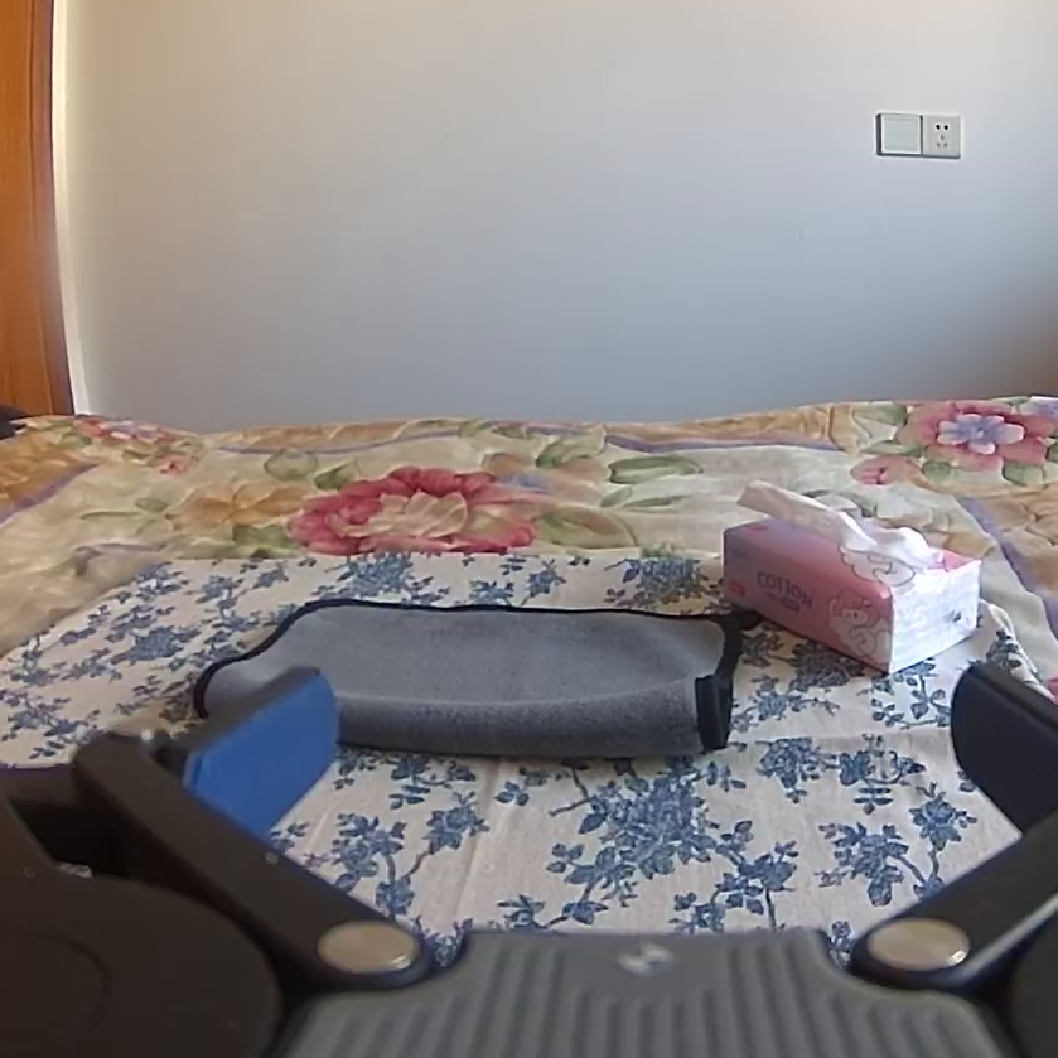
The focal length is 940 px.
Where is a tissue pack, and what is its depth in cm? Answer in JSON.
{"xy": [878, 608], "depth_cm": 53.0}
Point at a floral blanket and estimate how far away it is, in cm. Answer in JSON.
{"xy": [15, 558], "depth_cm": 74.1}
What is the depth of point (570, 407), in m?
1.909
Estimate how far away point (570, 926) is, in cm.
33.7
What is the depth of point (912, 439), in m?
1.054
